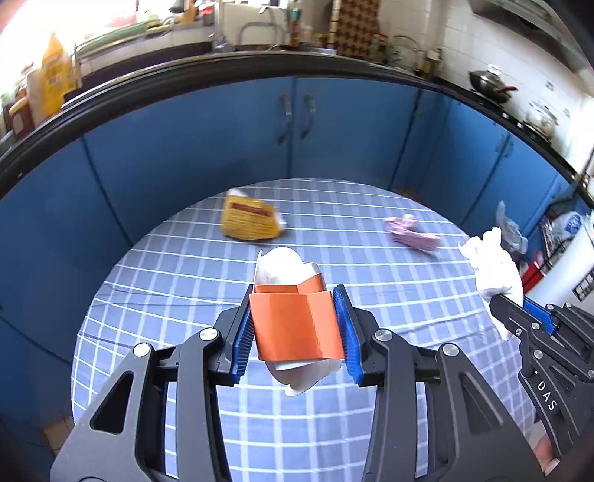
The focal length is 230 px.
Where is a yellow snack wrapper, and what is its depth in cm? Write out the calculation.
Location: (251, 219)
Opposite edges: (222, 210), (285, 225)
Size in the image = √((285 − 222)² + (225 − 210)²) = 65 px
Actual size ≈ 7.5 cm
Depth = focal length × actual size ÷ size in the image = 230 × 7.5 ÷ 65 = 26.5 cm
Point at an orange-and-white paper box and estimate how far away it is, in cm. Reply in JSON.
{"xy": [295, 323], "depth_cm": 8.8}
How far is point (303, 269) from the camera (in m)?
0.111
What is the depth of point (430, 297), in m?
0.225
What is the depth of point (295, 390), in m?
0.099
